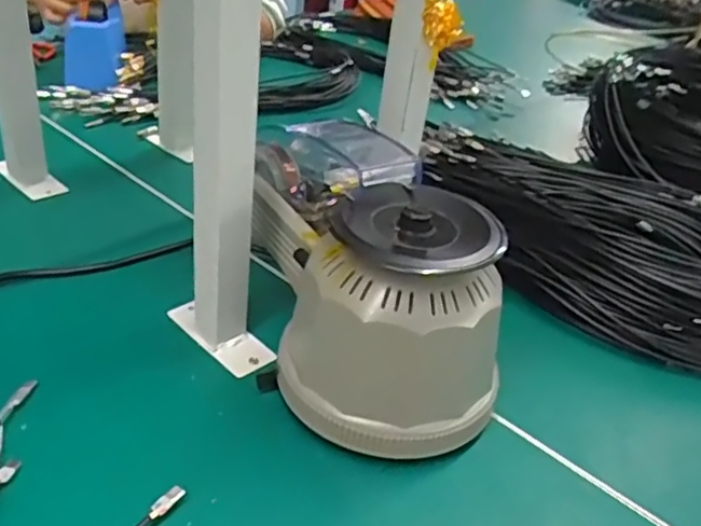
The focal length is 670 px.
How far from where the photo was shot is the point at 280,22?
1.242 m

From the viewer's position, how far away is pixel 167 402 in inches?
19.02

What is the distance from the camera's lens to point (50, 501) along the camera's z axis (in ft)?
1.316

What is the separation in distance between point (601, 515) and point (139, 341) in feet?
1.174

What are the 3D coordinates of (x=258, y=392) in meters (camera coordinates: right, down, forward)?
(-0.067, 0.095, 0.489)

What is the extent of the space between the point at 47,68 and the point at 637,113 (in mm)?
849

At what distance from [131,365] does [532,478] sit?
303mm

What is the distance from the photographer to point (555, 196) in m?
0.767

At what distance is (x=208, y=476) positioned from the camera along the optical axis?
427 mm

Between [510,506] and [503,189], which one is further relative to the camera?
[503,189]

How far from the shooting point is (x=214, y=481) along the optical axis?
0.425 meters

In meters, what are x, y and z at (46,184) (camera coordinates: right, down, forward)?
(-0.318, -0.082, 0.702)

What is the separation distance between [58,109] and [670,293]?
0.753 metres

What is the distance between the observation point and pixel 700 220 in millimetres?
732

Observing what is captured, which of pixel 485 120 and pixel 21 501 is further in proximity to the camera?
pixel 485 120

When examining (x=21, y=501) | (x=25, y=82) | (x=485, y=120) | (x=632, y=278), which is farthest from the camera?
(x=485, y=120)

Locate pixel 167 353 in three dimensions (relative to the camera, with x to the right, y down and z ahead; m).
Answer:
(-0.142, 0.070, 0.523)

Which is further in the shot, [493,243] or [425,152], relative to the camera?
[425,152]

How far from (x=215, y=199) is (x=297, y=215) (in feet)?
0.261

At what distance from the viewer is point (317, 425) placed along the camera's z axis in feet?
1.494

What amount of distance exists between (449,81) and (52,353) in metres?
0.841

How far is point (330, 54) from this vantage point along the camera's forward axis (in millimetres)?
1143

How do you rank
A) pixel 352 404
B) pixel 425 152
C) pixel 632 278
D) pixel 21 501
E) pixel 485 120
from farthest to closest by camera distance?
pixel 485 120 > pixel 425 152 > pixel 632 278 > pixel 352 404 > pixel 21 501
